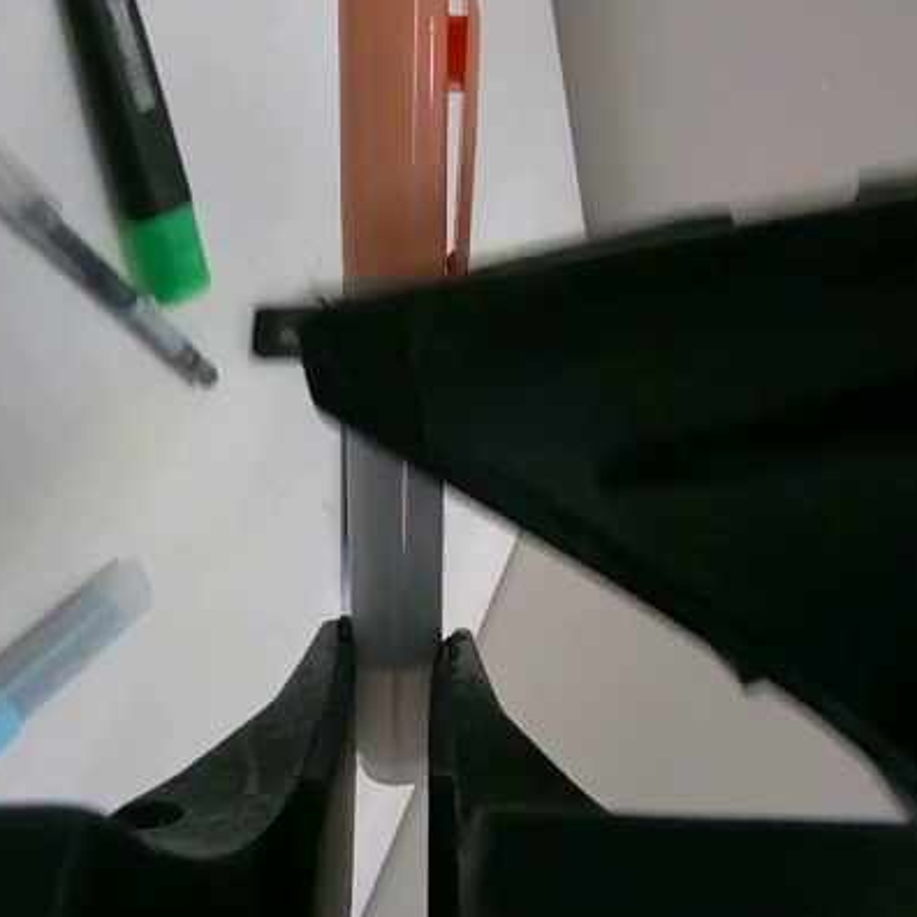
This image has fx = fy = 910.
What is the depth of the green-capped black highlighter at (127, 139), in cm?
29.5
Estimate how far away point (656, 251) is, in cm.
9.1
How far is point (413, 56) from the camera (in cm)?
11.2
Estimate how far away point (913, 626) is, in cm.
10.0
